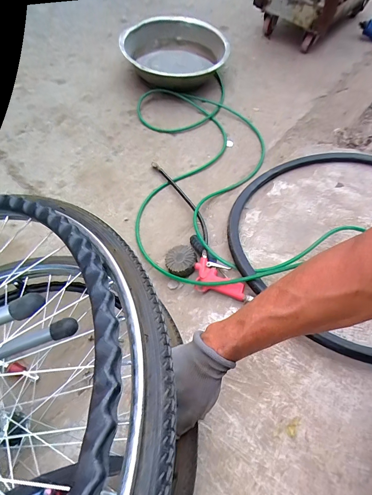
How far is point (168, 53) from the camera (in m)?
0.983
